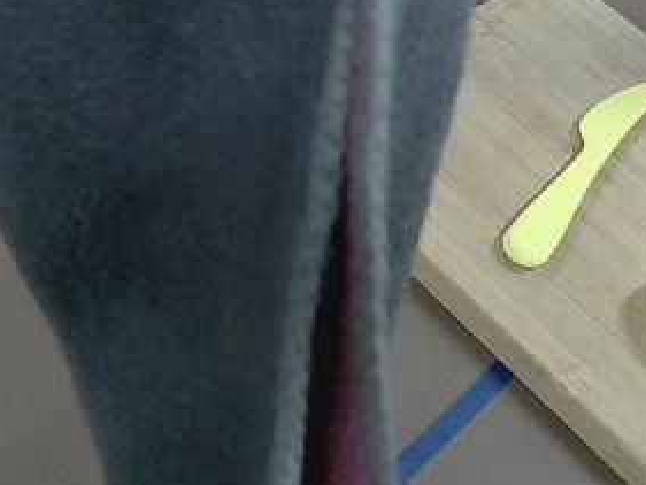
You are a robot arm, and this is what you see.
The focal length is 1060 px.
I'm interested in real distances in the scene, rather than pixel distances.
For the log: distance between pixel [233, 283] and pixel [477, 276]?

38.9 cm

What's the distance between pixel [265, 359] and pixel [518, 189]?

43.4 cm

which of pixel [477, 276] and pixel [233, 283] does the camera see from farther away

pixel [477, 276]

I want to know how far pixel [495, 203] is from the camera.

51.6 cm

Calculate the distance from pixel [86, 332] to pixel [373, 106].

4.5 cm

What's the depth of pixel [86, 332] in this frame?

11.8 cm

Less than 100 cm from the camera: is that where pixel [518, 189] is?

yes

